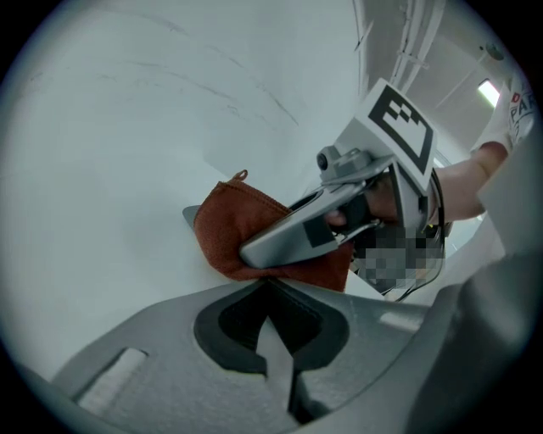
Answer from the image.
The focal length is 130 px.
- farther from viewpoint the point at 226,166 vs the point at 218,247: the point at 226,166
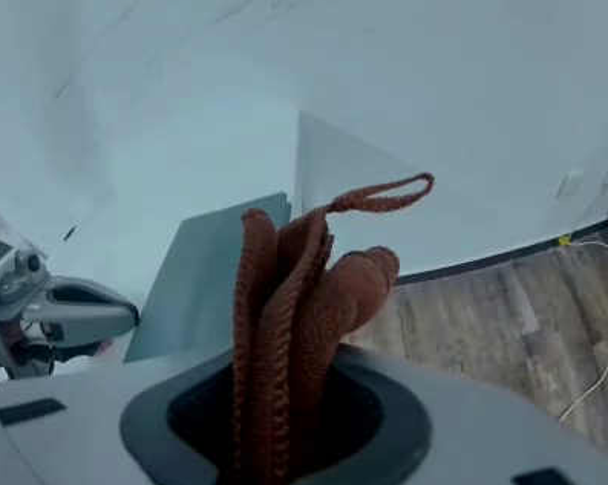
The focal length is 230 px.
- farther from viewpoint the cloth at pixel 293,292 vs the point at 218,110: the point at 218,110
